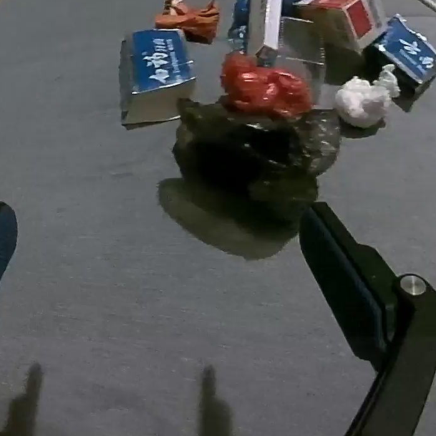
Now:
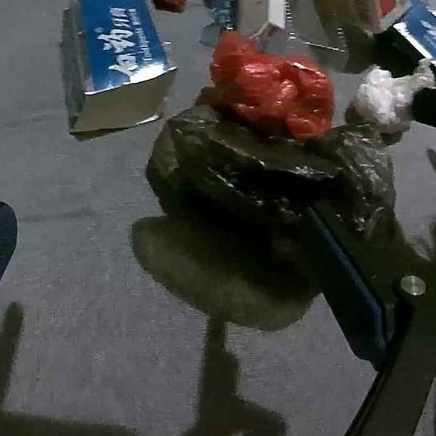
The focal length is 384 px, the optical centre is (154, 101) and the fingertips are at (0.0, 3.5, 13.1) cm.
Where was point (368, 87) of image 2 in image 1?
[344, 90]
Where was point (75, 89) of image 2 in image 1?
[126, 94]
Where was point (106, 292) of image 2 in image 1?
[137, 226]
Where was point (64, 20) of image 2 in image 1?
[122, 48]
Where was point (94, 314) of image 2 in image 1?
[126, 241]
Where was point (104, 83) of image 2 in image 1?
[145, 88]
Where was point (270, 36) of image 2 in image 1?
[266, 55]
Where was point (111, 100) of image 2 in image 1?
[149, 99]
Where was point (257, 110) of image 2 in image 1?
[250, 104]
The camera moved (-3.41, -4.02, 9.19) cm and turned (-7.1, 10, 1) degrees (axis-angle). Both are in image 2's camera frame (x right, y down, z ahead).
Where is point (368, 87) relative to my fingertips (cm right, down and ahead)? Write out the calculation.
In image 1: (344, 90)
Lens distortion: large, but it has little effect on this depth
With the camera's turn undone = (344, 90) rotated by (7.1, -10, -1) degrees = (267, 42)
Disparity in x = 267 - 368 = -101 px
Pixels from centre = 267 - 154 = 113 px
Depth = (focal length * move right - pixels from centre * move ahead) / disparity = (384 * (-3.41) - 113 * 9.19) / (-101) = (-1309.44 - 1038.47) / (-101) = -2347.91 / (-101) = 23.2 cm
Right of the camera ≈ 14.5 cm
Down from the camera ≈ -1.0 cm
Offset = (right, down, depth) - fingertips = (14.5, -1.0, 23.2) - (0.0, 3.5, 13.1) = (14.5, -4.5, 10.1) cm
Between the fingers? no
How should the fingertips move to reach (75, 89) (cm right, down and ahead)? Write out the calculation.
In image 1: (126, 94)
Lens distortion: small
With the camera's turn undone = (126, 94) rotated by (7.1, -10, -1) degrees = (56, 46)
Disparity in y = 46 - 89 = -43 px
Pixels from centre = 46 - 101 = -55 px
Depth = (focal length * move down - pixels from centre * move ahead) / disparity = (384 * (-4.02) - (-55) * 9.19) / (-43) = (-1543.68 - (-505.45)) / (-43) = -1038.23 / (-43) = 24.1 cm
Right of the camera = (x - centre x) * depth / focal length = (75 - 154) * 24.1 / 384 = -5.0 cm
Down from the camera = (y - centre y) * depth / focal length = (89 - 101) * 24.1 / 384 = -0.8 cm
Offset = (right, down, depth) - fingertips = (-5.0, -0.8, 24.1) - (0.0, 3.5, 13.1) = (-5.0, -4.3, 11.0) cm
Between the fingers? no
